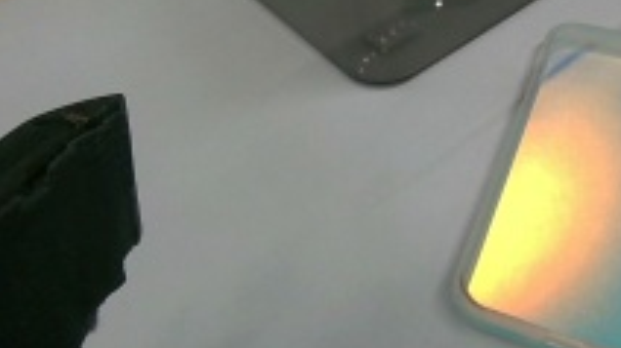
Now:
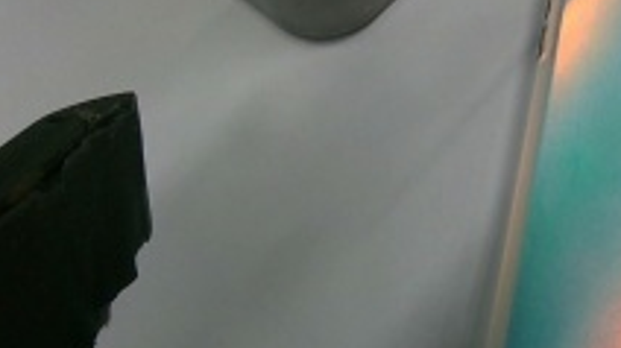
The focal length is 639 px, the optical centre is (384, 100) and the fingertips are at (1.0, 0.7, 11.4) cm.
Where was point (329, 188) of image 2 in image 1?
[364, 172]
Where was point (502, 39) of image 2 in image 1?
[497, 98]
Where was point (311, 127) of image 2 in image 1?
[358, 135]
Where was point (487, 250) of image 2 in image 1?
[469, 217]
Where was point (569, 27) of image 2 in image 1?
[543, 96]
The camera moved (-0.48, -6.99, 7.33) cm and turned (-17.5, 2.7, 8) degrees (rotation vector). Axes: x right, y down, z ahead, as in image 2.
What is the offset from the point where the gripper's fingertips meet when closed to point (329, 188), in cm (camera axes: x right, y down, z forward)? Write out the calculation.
Match in image 1: (364, 172)
Lens distortion: small
Corrected for the turn = (364, 172) rotated by (17.5, -2.7, -8) degrees = (330, -20)
Shift in y = -20 − 188 = -208 px
Pixels from centre = -20 − 100 = -120 px
Depth = (focal length × move down − pixels from centre × move ahead) ÷ shift = (639 × (-6.99) − (-120) × 7.33) ÷ (-208) = (-4466.61 − (-879.6)) ÷ (-208) = -3587.01 ÷ (-208) = 17.2 cm
Right of the camera = (x − centre x) × depth ÷ focal length = (329 − 384) × 17.2 ÷ 639 = -1.5 cm
Down from the camera = (y − centre y) × depth ÷ focal length = (188 − 100) × 17.2 ÷ 639 = 2.4 cm
From the fingertips = (right, down, depth) − fingertips = (-1.5, 2.4, 17.2) − (1.0, 0.7, 11.4) = (-2.5, 1.7, 5.8) cm
Would closing now pinch that exact spot? no
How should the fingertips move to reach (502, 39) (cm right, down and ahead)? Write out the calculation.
Match in image 1: (497, 98)
Lens distortion: small
Corrected for the turn = (497, 98) rotated by (17.5, -2.7, -8) degrees = (456, -117)
Shift in y = -117 − 39 = -156 px
Pixels from centre = -117 − 100 = -217 px
Depth = (focal length × move down − pixels from centre × move ahead) ÷ shift = (639 × (-6.99) − (-217) × 7.33) ÷ (-156) = (-4466.61 − (-1590.61)) ÷ (-156) = -2876 ÷ (-156) = 18.4 cm
Right of the camera = (x − centre x) × depth ÷ focal length = (502 − 384) × 18.4 ÷ 639 = 3.4 cm
Down from the camera = (y − centre y) × depth ÷ focal length = (39 − 100) × 18.4 ÷ 639 = -1.8 cm
From the fingertips = (right, down, depth) − fingertips = (3.4, -1.8, 18.4) − (1.0, 0.7, 11.4) = (2.4, -2.5, 7.0) cm
Would closing now pinch that exact spot? no
